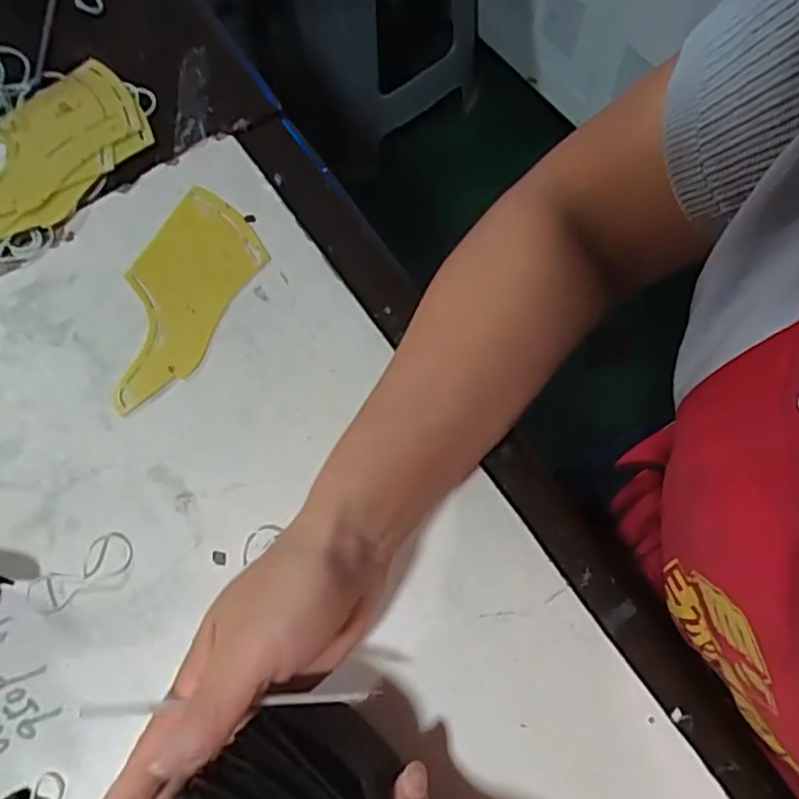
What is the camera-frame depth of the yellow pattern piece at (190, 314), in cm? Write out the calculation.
Edges: (245, 216), (116, 410)
Actual size across the line of sight ≈ 14.4 cm
Size in the image = sqrt((245 - 116)^2 + (410 - 216)^2) = 233 px
Focal length ≈ 630 px
Distance = focal length * actual size / size in the image = 630 * 14.4 / 233 = 38.9 cm
